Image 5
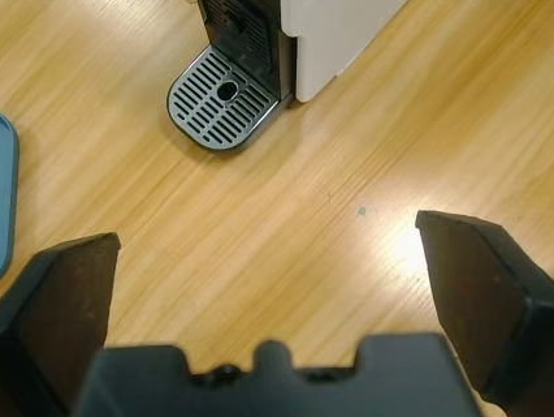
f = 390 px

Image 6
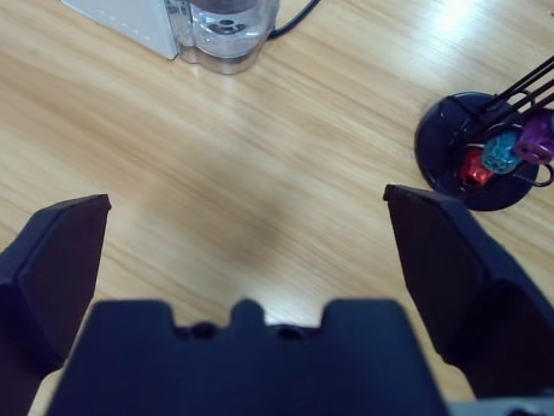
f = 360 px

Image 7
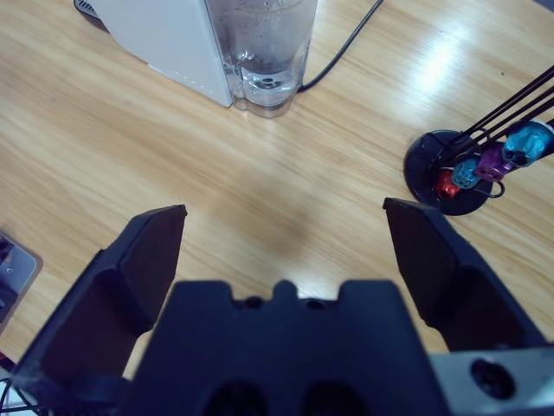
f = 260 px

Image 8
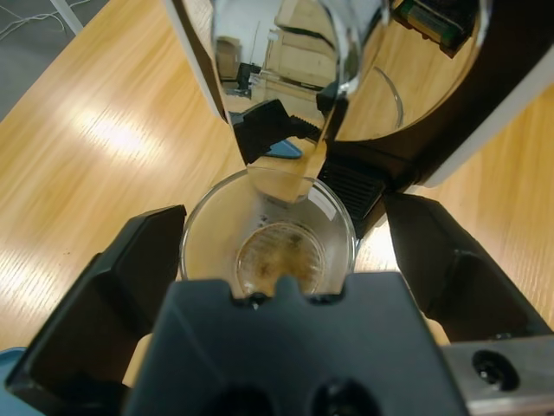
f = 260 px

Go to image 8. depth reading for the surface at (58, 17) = 153.3 cm
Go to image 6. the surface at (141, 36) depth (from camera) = 31.1 cm
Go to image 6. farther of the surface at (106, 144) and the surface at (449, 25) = The surface at (449, 25)
